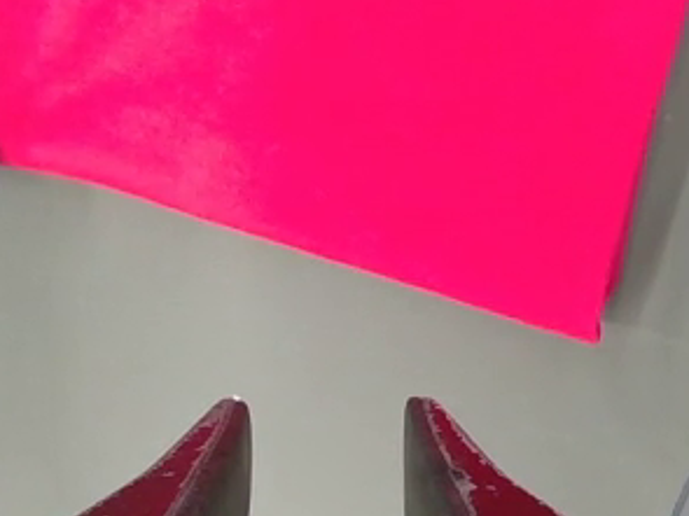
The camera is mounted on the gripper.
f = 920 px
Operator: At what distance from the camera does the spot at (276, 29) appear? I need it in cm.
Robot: 26.0 centimetres.
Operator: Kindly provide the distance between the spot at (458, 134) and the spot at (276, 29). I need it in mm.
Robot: 60 millimetres.
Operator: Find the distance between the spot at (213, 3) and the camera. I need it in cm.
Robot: 26.6 centimetres.
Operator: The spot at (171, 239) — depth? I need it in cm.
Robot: 30.5 centimetres.
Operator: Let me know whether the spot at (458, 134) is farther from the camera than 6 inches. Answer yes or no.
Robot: Yes.
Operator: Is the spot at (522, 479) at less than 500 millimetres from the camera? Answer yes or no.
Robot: Yes.
